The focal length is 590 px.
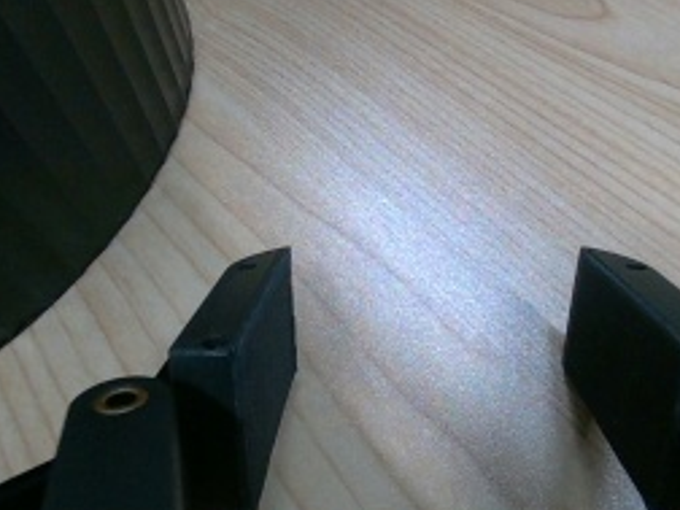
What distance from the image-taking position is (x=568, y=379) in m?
0.103

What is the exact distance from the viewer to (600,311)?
0.081 metres

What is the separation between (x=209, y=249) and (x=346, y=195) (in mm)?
32

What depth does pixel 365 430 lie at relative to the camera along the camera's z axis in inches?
4.06

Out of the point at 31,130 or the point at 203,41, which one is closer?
the point at 31,130

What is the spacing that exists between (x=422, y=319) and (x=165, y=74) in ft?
0.268

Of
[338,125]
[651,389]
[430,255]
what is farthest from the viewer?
[338,125]

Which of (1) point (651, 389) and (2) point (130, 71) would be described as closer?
(1) point (651, 389)

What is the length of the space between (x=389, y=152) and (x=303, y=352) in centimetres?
5.2

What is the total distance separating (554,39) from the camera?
15.1 centimetres

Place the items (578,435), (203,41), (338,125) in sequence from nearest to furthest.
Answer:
(578,435)
(338,125)
(203,41)

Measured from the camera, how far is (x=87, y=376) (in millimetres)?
116

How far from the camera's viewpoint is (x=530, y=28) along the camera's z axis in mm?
154

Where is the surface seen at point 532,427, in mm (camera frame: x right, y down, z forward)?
(34, 30, 100)

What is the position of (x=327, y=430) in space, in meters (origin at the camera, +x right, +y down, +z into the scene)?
(-0.002, 0.031, 0.104)

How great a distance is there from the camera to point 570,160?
0.424 feet

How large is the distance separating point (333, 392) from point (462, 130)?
0.069 metres

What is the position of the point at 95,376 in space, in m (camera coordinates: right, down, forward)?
(-0.047, 0.024, 0.116)

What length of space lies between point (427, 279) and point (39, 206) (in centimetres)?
7.5

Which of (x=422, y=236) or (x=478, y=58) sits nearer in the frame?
(x=422, y=236)

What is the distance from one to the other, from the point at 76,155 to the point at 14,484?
68 millimetres

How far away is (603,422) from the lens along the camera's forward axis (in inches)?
3.39

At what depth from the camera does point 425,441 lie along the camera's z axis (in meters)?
0.101
